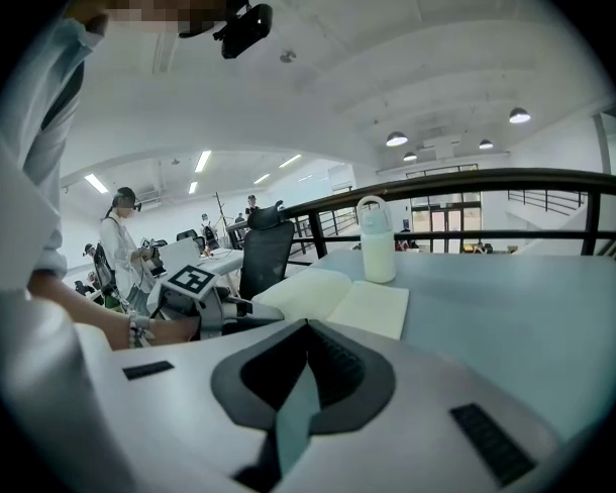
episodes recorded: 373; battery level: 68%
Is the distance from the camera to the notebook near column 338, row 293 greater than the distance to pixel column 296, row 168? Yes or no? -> no
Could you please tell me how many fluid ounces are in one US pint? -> 16 US fluid ounces
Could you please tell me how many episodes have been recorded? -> 373 episodes
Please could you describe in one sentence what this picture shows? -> A wide-angle view from a gripper shows an open book and a pale bottle on a table beside a dark railing, with people and office chairs in a large white room.
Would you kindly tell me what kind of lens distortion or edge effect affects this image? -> Fisheye distortion with dark corners
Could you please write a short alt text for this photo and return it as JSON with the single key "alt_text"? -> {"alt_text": "Fisheye view from a gripper over a pale table with an open book and a bottle, in a bright hall with people in the background."}
